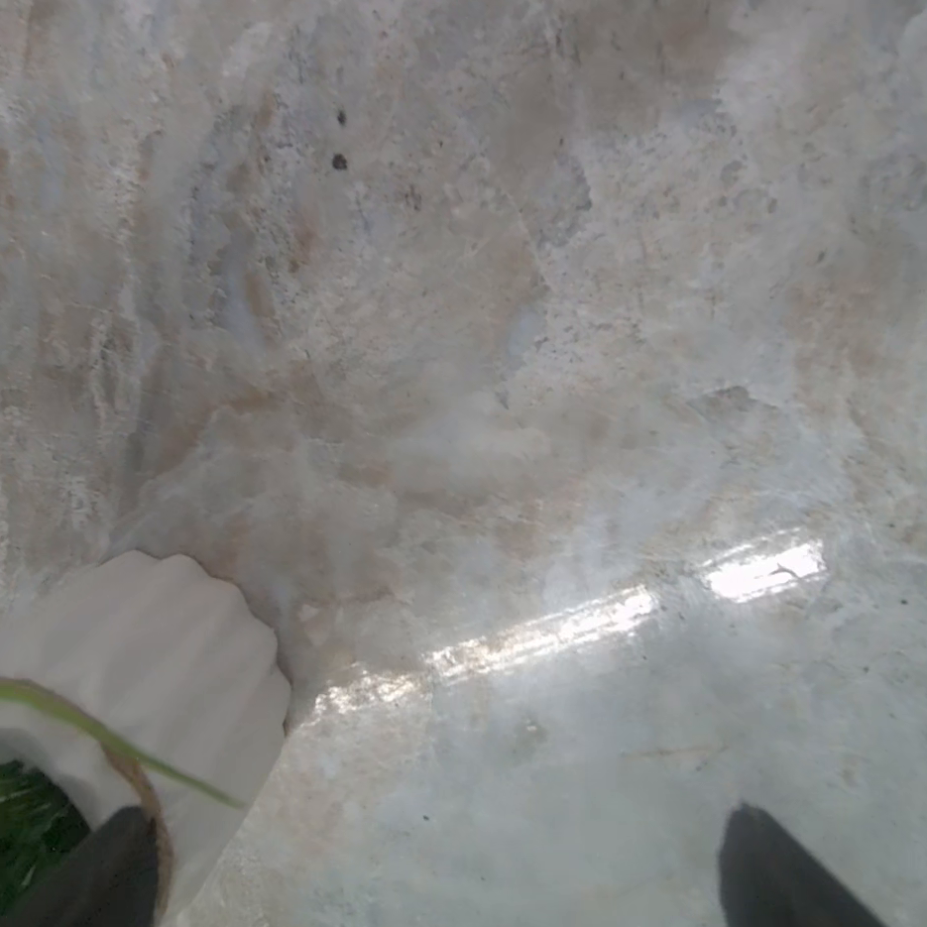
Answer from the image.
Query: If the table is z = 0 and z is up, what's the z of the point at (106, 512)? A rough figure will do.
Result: 0 millimetres
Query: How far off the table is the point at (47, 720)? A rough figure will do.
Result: 79 millimetres
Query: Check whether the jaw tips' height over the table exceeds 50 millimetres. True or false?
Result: true
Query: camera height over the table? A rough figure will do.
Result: 200 millimetres
